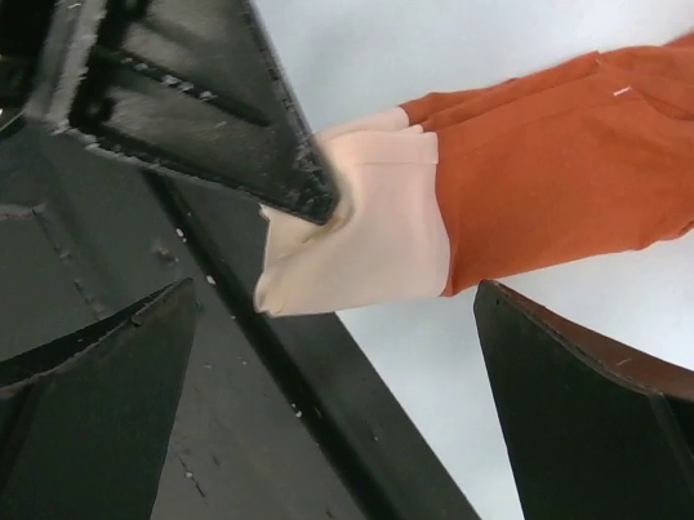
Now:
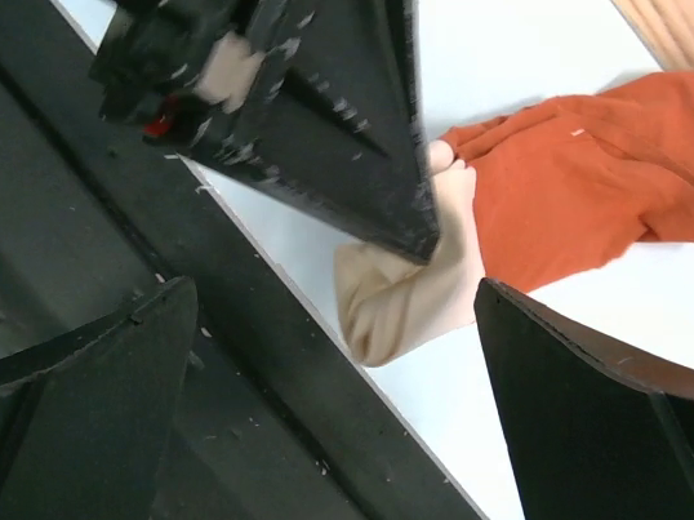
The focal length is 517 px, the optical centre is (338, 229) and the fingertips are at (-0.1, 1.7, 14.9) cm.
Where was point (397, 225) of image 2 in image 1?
[276, 185]
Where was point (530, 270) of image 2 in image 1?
[527, 247]
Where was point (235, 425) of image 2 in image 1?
[227, 361]
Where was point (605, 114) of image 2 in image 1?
[666, 67]
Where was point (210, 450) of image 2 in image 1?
[207, 379]
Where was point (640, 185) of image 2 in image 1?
out of view
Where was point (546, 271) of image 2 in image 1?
[551, 250]
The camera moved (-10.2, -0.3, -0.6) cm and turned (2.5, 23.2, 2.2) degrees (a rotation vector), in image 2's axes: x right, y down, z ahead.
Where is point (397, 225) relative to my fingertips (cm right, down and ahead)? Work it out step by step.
In image 1: (276, 185)
Lens distortion: small
Corrected for the turn = (276, 185) rotated by (-2.5, -23.2, -2.2) degrees = (38, 210)
Disparity in x = 38 − 397 = -359 px
Pixels from centre = 38 − 338 = -300 px
Depth = (focal length × move right − pixels from centre × move ahead) ÷ disparity = (517 × (-10.2) − (-300) × (-0.6)) ÷ (-359) = (-5273.4 − 180) ÷ (-359) = -5453.4 ÷ (-359) = 15.2 cm
Right of the camera = (x − centre x) × depth ÷ focal length = (397 − 338) × 15.2 ÷ 517 = 1.7 cm
Down from the camera = (y − centre y) × depth ÷ focal length = (225 − 229) × 15.2 ÷ 517 = -0.1 cm
Offset = (right, down, depth) − fingertips = (1.7, -0.1, 15.2) − (-0.1, 1.7, 14.9) = (1.8, -1.8, 0.3) cm
Between the fingers? no
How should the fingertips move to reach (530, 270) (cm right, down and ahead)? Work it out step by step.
In image 1: (527, 247)
Lens distortion: small
Corrected for the turn = (527, 247) rotated by (-2.5, -23.2, -2.2) degrees = (311, 265)
Disparity in x = 311 − 530 = -219 px
Pixels from centre = 311 − 338 = -27 px
Depth = (focal length × move right − pixels from centre × move ahead) ÷ disparity = (517 × (-10.2) − (-27) × (-0.6)) ÷ (-219) = (-5273.4 − 16.2) ÷ (-219) = -5289.6 ÷ (-219) = 24.2 cm
Right of the camera = (x − centre x) × depth ÷ focal length = (530 − 338) × 24.2 ÷ 517 = 9.0 cm
Down from the camera = (y − centre y) × depth ÷ focal length = (270 − 229) × 24.2 ÷ 517 = 1.9 cm
Offset = (right, down, depth) − fingertips = (9.0, 1.9, 24.2) − (-0.1, 1.7, 14.9) = (9.1, 0.2, 9.3) cm
Between the fingers? no
